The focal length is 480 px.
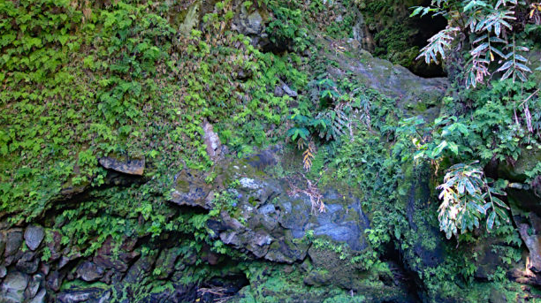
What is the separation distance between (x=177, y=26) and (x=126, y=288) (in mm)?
4709

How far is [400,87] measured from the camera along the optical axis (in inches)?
407

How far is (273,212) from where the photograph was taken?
8.50 m

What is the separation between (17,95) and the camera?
7.94 m

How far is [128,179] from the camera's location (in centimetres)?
824

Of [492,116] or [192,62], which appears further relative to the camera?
[192,62]

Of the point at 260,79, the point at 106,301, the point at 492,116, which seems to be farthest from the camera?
the point at 260,79

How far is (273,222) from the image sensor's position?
27.7ft

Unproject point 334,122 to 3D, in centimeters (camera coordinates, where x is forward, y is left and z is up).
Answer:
(960, -133, 61)

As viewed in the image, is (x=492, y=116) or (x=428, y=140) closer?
(x=492, y=116)

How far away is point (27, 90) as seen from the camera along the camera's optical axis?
26.3 feet

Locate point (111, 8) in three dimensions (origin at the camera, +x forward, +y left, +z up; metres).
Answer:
(8.61, 2.76, 2.55)

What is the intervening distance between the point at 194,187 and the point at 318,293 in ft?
9.05

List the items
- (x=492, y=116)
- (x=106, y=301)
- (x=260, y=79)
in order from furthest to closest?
(x=260, y=79) > (x=106, y=301) > (x=492, y=116)

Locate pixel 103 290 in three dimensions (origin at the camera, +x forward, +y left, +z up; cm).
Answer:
(818, 257, -215)

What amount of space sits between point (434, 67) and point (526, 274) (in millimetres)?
6214

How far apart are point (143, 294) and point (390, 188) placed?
460 cm

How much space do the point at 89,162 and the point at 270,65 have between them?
4.01 meters

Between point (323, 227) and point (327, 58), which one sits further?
point (327, 58)

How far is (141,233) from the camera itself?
8.28 metres

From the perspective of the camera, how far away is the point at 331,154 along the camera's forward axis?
30.7 ft

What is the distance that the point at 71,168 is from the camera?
7911 millimetres

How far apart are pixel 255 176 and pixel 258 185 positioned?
21cm
